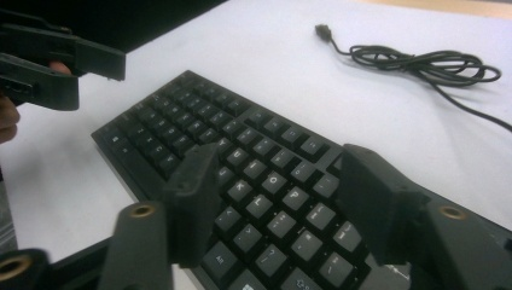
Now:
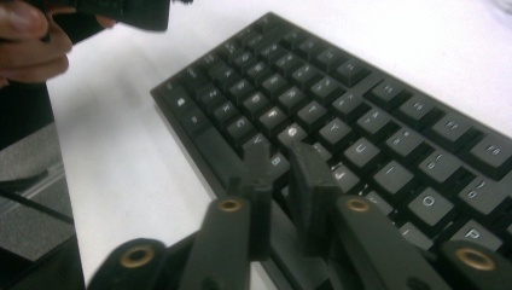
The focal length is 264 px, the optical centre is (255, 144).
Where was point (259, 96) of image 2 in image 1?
[173, 129]
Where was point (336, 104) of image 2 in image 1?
[224, 128]
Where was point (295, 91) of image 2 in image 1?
[198, 123]
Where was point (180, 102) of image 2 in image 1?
[115, 139]
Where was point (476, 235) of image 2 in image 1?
[296, 194]
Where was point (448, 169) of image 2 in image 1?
[287, 159]
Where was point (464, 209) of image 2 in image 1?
[294, 181]
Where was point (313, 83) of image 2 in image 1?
[211, 116]
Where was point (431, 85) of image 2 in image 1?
[296, 111]
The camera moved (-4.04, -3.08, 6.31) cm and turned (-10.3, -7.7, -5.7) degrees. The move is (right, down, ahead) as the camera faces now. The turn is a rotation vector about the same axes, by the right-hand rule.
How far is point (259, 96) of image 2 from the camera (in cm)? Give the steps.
Same point in image 1: (173, 129)
Lens distortion: small
Corrected for the turn = (173, 129) rotated by (10.3, 7.7, 5.7) degrees = (213, 75)
Disparity in x = 213 - 259 = -46 px
Pixels from centre = 213 - 255 = -42 px
Depth = (focal length * move right - pixels from centre * move ahead) / disparity = (264 * (-4.04) - (-42) * 6.31) / (-46) = (-1066.56 - (-265.02)) / (-46) = -801.54 / (-46) = 17.4 cm
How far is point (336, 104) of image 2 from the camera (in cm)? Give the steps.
Same point in image 1: (224, 128)
Lens distortion: small
Corrected for the turn = (224, 128) rotated by (10.3, 7.7, 5.7) degrees = (263, 78)
Disparity in x = 263 - 336 = -73 px
Pixels from centre = 263 - 255 = 8 px
Depth = (focal length * move right - pixels from centre * move ahead) / disparity = (264 * (-4.04) - 8 * 6.31) / (-73) = (-1066.56 - 50.48) / (-73) = -1117.04 / (-73) = 15.3 cm
